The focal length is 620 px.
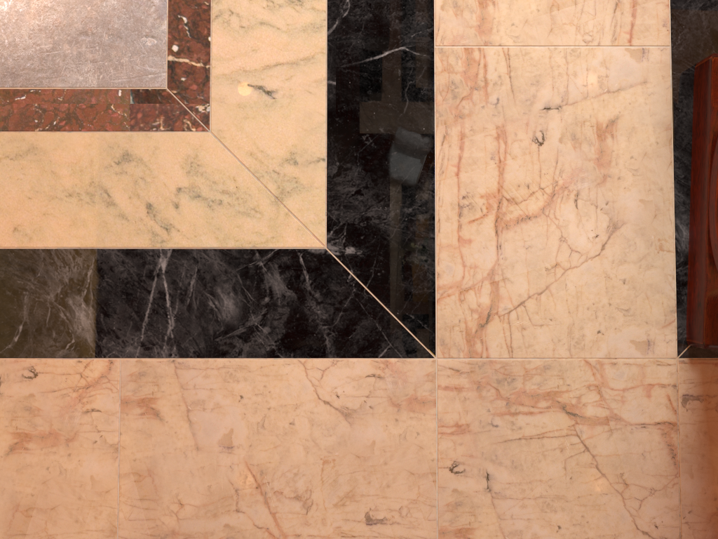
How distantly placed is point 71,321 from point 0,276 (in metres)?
0.18

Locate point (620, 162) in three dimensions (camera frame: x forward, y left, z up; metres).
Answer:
(1.31, -0.55, 0.17)

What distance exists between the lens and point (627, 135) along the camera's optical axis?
4.30 feet

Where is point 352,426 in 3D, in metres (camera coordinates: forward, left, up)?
(1.29, 0.01, -0.38)

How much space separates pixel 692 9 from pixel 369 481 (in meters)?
1.20

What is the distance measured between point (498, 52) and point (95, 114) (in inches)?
34.0

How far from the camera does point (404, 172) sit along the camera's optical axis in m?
1.31

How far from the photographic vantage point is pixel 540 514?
1.28m

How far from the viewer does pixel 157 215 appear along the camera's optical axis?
4.27 ft

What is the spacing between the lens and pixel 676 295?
1.30 metres

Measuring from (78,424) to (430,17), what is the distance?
3.69ft

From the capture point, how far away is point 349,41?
1318 mm

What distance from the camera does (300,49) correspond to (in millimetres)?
1317

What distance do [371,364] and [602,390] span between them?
1.58ft

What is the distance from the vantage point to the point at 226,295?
1.30 m

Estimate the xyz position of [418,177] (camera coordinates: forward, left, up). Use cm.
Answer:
(131, -12, 14)

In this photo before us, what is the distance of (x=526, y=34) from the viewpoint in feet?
4.33

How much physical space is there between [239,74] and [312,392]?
69cm
